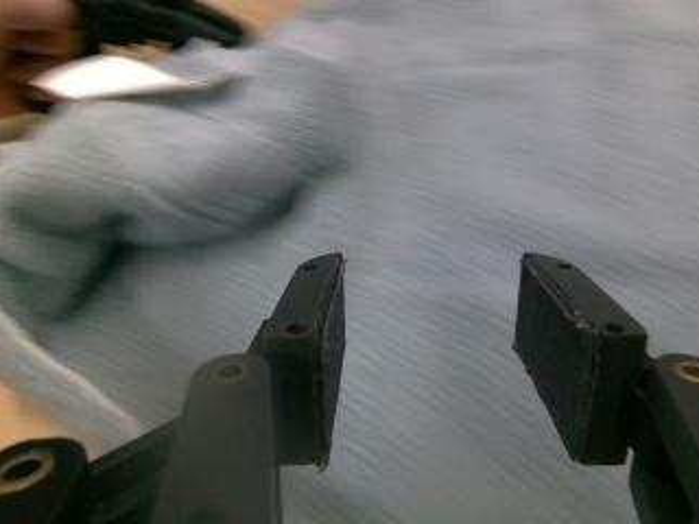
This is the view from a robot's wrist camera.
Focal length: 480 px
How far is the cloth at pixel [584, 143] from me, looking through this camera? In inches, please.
8.0 in

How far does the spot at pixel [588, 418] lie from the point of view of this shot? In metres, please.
0.072 m

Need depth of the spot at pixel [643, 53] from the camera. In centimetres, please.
22.2 cm

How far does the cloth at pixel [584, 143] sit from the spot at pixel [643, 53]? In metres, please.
0.067 m

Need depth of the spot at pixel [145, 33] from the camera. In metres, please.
0.280 m

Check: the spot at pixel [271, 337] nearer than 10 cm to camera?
Yes

